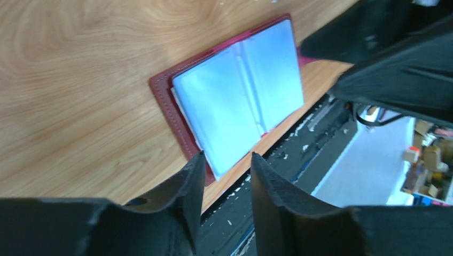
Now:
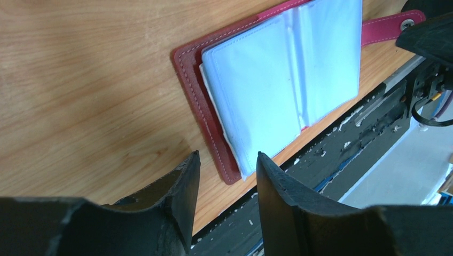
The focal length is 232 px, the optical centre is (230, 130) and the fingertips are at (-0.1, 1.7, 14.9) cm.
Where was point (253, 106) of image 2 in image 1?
[218, 118]
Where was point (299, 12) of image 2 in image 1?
[244, 44]
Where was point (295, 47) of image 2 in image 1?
[246, 71]
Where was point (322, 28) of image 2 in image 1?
[265, 55]
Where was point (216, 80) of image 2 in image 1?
[186, 99]
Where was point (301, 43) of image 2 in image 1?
[249, 67]
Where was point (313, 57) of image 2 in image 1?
[261, 77]
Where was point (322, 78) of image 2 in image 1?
[272, 92]
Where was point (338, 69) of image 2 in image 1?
[284, 84]
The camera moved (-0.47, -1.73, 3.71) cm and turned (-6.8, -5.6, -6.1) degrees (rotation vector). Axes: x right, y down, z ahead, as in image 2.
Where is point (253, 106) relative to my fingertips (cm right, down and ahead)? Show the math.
Same point in image 1: (218, 118)
Lens distortion: small
Without the rotation = (218, 118) rotated by (6.8, 5.6, 6.1) degrees = (244, 90)
Parallax in y = 90 - 106 = -16 px
Pixels from centre = 90 - 130 = -40 px
Depth = (focal length × move down - pixels from centre × move ahead) / parallax = (232 × (-1.73) - (-40) × 3.71) / (-16) = (-401.36 - (-148.4)) / (-16) = -252.96 / (-16) = 15.8 cm
Right of the camera = (x - centre x) × depth / focal length = (253 - 230) × 15.8 / 232 = 1.6 cm
Down from the camera = (y - centre y) × depth / focal length = (106 - 130) × 15.8 / 232 = -1.6 cm
Offset = (right, down, depth) - fingertips = (1.6, -1.6, 15.8) - (-0.1, 1.7, 14.9) = (1.7, -3.3, 0.9) cm
Is that point where the fingertips would close? no
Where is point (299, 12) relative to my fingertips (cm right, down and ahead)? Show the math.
Same point in image 1: (244, 44)
Lens distortion: small
Without the rotation = (244, 44) rotated by (6.8, 5.6, 6.1) degrees = (280, 13)
Parallax in x = 280 - 299 = -19 px
Pixels from centre = 280 - 230 = 50 px
Depth = (focal length × move right - pixels from centre × move ahead) / parallax = (232 × (-0.47) - 50 × 3.71) / (-19) = (-109.04 - 185.5) / (-19) = -294.54 / (-19) = 15.5 cm
Right of the camera = (x - centre x) × depth / focal length = (299 - 230) × 15.5 / 232 = 4.6 cm
Down from the camera = (y - centre y) × depth / focal length = (12 - 130) × 15.5 / 232 = -7.9 cm
Offset = (right, down, depth) - fingertips = (4.6, -7.9, 15.5) - (-0.1, 1.7, 14.9) = (4.7, -9.6, 0.6) cm
Is that point where the fingertips would close? no
